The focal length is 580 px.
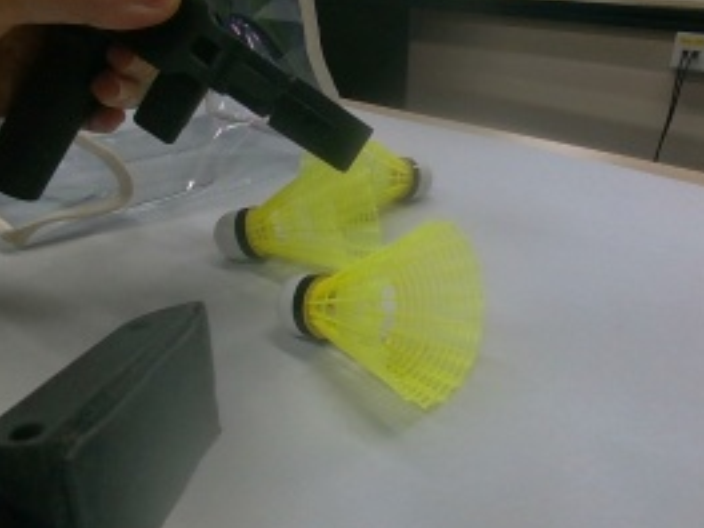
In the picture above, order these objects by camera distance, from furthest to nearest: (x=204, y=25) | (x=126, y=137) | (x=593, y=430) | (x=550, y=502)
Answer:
1. (x=126, y=137)
2. (x=204, y=25)
3. (x=593, y=430)
4. (x=550, y=502)

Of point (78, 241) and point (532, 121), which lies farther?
point (532, 121)

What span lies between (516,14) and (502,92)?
240 mm

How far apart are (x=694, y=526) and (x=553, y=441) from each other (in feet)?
0.158

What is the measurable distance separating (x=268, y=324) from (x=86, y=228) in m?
0.161

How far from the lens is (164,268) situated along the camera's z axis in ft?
1.019

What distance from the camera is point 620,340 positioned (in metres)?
0.232

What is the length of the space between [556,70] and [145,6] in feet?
5.825

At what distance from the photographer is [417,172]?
374mm

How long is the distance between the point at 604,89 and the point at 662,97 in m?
0.176

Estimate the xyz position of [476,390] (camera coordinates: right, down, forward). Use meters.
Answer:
(0.046, 0.047, 0.210)

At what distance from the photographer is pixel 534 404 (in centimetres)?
20.1

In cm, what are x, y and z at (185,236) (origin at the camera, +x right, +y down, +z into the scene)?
(-9.2, -1.5, 34.2)

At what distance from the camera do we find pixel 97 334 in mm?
258

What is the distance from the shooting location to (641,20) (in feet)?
5.024

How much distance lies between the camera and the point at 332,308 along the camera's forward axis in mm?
218

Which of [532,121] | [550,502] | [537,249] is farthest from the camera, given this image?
[532,121]

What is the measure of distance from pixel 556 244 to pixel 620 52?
5.135 feet

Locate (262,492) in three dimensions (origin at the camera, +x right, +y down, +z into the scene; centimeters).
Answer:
(-2.6, 6.8, 17.6)

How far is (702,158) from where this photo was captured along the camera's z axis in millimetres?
1525

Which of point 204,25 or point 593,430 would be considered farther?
point 204,25

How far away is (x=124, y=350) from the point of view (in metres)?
0.075

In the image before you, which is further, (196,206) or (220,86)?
(196,206)
